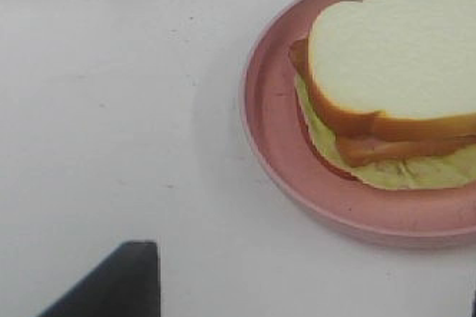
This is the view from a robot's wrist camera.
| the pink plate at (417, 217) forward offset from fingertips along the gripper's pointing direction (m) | 0.245 |
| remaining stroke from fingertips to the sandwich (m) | 0.267 |
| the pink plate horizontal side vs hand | right |
